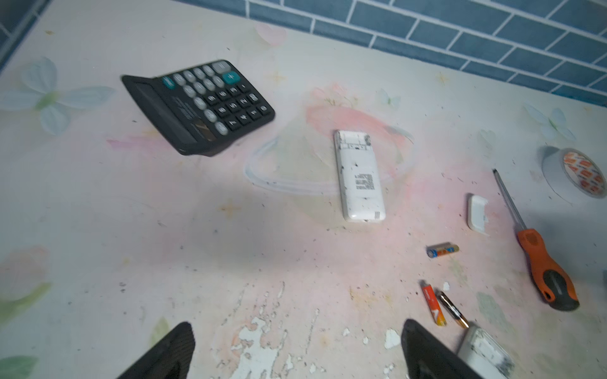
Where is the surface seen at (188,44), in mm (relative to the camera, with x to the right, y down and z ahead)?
(-165, -235, 328)

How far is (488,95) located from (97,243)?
67.8 centimetres

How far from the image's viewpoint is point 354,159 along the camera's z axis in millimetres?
290

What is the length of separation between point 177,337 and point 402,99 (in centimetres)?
44.1

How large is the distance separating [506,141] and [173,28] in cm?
60.4

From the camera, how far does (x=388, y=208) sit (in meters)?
0.295

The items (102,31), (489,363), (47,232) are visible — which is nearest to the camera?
(47,232)

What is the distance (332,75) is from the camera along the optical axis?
1.195ft

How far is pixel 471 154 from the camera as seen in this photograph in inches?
14.32

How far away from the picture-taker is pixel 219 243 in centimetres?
24.0

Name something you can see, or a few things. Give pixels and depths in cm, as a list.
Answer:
- single battery (443, 250): 27.9 cm

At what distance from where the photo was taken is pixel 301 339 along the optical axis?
22.3 centimetres

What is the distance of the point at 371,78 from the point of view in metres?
0.381

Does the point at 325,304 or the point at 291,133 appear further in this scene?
the point at 291,133

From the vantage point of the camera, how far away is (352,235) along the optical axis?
0.893 ft

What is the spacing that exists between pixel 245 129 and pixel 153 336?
9.04 inches

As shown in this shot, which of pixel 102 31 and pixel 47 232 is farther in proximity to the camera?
pixel 102 31

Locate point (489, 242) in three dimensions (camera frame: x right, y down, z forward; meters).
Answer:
(0.285, 0.047, 0.310)
